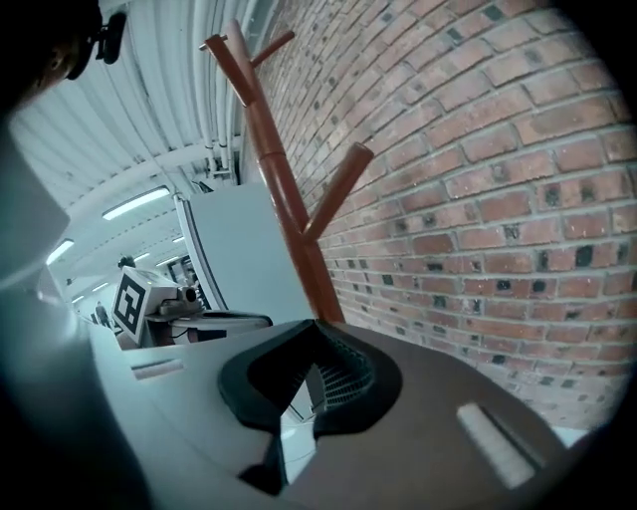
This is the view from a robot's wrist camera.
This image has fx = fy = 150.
Q: Does the surface at (454, 263) lie farther from the camera than the surface at (343, 267)? Reply YES or NO.
A: NO.
Q: If I'm looking through this camera, how far away is the surface at (365, 342) (cm)?
A: 7.5
Q: Please estimate how far the surface at (336, 367) lies from the surface at (335, 189). Report lengths in cm.
A: 13.0
Q: The surface at (233, 193) is it farther from camera than the surface at (340, 293)? Reply YES or NO.
A: NO.
Q: Looking at this photo, what's the depth of the surface at (335, 189) (cm)?
A: 12.0
Q: Along the viewing direction, how far away is the surface at (336, 367) (cm)?
A: 7.9
